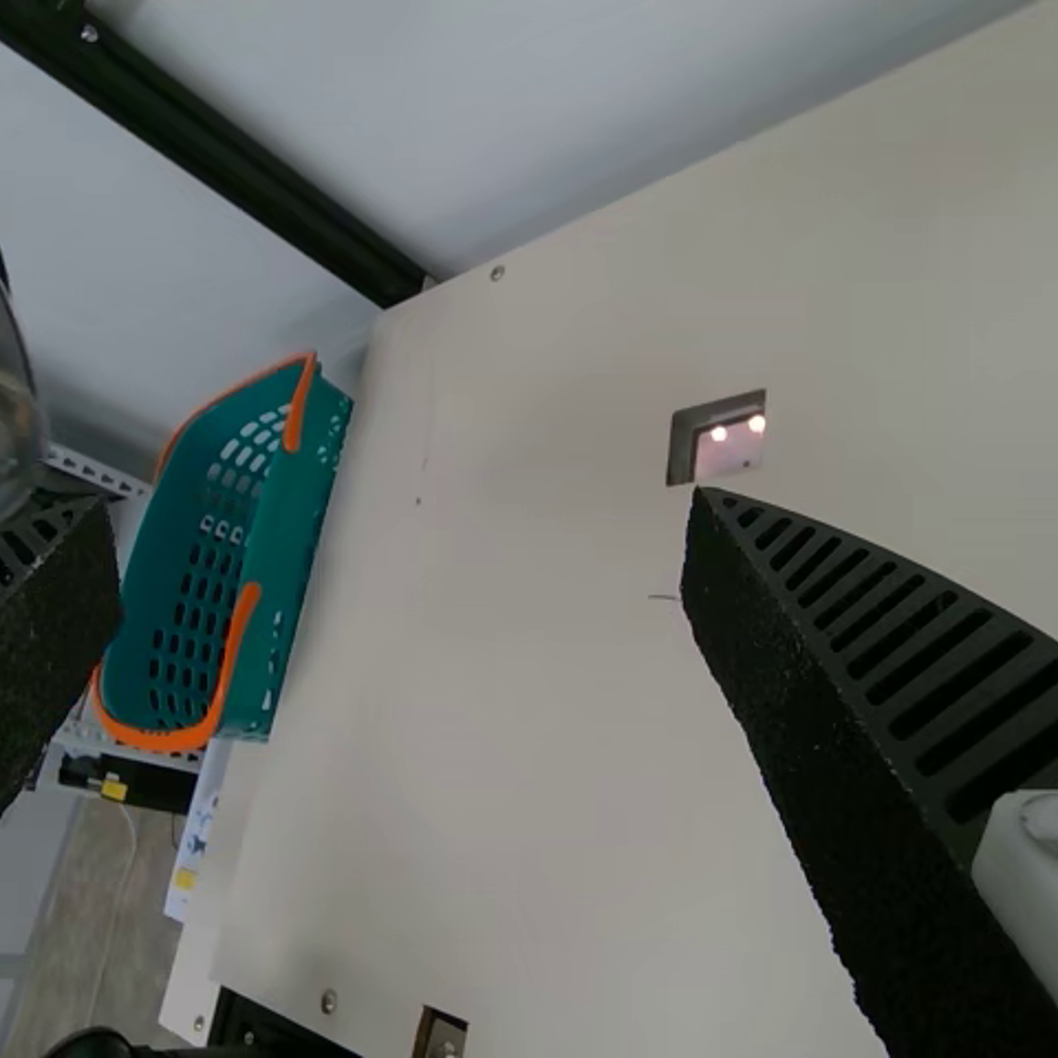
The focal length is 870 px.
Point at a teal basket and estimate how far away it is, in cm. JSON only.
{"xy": [192, 671], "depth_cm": 92.3}
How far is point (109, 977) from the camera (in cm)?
228.3
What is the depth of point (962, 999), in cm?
6.3
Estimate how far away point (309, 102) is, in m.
0.68
